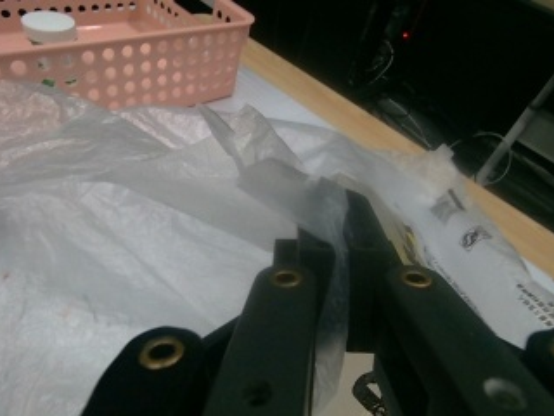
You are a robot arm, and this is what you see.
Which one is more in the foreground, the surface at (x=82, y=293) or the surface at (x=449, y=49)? The surface at (x=82, y=293).
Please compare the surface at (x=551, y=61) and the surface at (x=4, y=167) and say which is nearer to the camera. The surface at (x=4, y=167).
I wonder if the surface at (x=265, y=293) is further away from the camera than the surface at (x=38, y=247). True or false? False.
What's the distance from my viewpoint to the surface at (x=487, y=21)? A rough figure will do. Approx. 57 inches.
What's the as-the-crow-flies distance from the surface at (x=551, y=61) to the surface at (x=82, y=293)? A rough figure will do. Approx. 62 inches.
